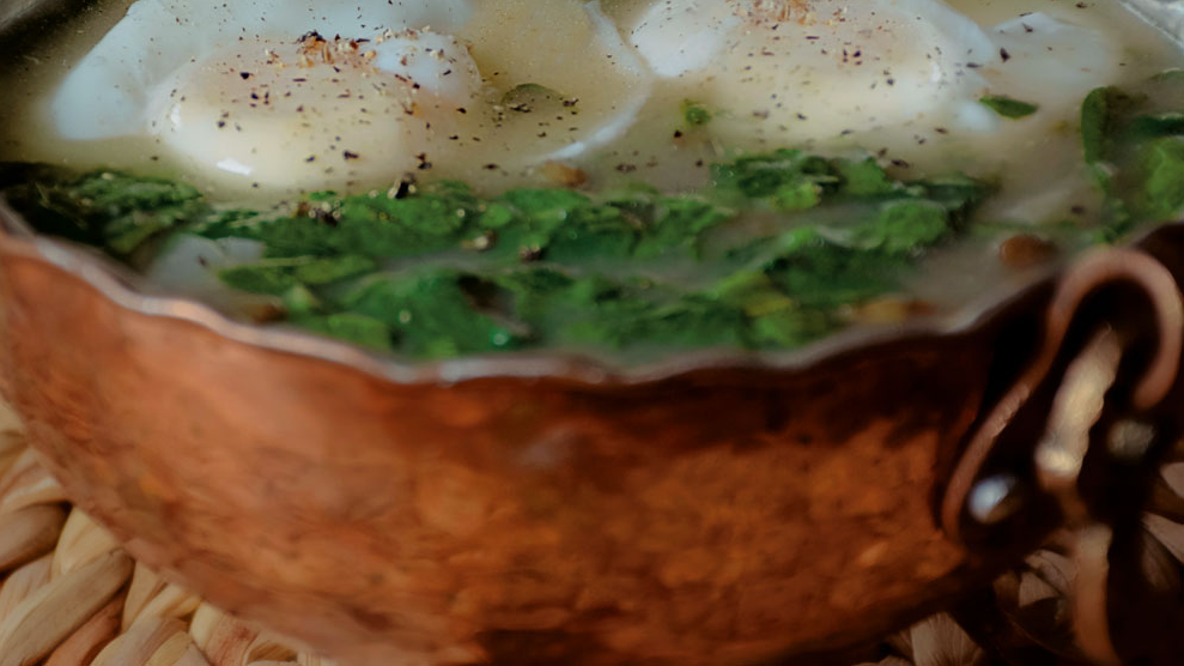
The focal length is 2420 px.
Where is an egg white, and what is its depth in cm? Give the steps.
Pixel: (344, 62)
Edges: (61, 82), (637, 58)
Apparent size = sqrt((637 - 61)^2 + (82 - 58)^2) = 576 px
Physical size ≈ 7.9 cm
Distance = focal length * physical size / apparent size = 2420 * 7.9 / 576 = 33.2 cm
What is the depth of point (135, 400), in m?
0.270
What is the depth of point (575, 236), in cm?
29.5
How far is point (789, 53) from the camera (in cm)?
33.5
